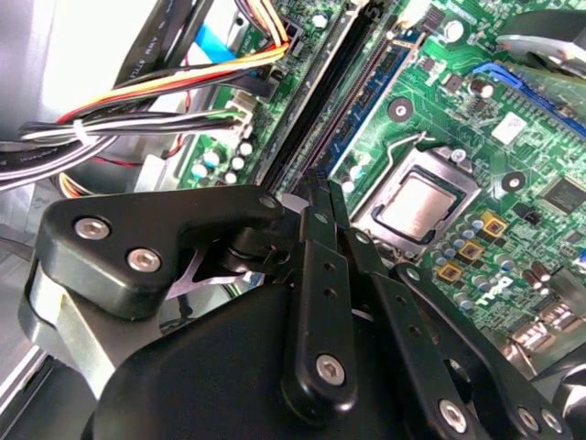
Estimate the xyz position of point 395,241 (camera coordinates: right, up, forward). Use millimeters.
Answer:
(59, -14, 207)

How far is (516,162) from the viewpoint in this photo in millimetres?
186

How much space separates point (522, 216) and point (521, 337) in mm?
94

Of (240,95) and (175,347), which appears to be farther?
(240,95)

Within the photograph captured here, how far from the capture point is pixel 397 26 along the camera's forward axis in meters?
0.145

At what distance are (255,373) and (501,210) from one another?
7.23 inches

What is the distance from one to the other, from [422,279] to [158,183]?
5.97 inches

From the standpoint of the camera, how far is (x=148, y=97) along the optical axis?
0.127 meters

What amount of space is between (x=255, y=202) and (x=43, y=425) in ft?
0.635

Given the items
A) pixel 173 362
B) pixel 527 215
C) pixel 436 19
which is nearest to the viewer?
pixel 173 362

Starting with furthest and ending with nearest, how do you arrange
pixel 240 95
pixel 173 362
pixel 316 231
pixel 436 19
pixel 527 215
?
pixel 527 215 > pixel 240 95 > pixel 436 19 > pixel 316 231 > pixel 173 362

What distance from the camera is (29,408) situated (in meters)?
0.200

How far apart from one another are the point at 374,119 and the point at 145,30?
0.109 meters

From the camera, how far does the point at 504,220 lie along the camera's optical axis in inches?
7.96

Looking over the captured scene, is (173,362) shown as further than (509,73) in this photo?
No

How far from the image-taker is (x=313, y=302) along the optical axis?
81 millimetres

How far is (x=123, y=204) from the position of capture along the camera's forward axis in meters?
0.086

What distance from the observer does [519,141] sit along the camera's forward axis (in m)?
0.180

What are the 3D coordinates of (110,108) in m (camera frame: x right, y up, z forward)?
(-0.066, 0.039, 0.130)

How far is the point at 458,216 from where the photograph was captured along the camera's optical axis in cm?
19.8

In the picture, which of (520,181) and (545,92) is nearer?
(545,92)

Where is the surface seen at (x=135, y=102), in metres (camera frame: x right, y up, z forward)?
(-0.057, 0.042, 0.131)

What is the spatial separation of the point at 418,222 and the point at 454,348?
105 millimetres
